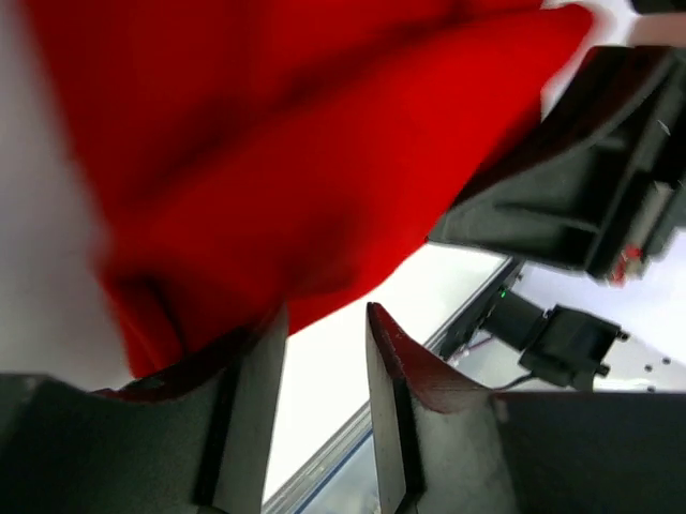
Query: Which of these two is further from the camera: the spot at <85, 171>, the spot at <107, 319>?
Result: The spot at <107, 319>.
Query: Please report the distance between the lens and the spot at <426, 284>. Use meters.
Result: 0.32 m.
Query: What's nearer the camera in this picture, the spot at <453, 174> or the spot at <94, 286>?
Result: The spot at <94, 286>.
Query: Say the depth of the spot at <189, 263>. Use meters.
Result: 0.12 m.
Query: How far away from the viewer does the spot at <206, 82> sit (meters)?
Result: 0.10 m.
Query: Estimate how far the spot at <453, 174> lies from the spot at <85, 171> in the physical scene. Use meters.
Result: 0.14 m.
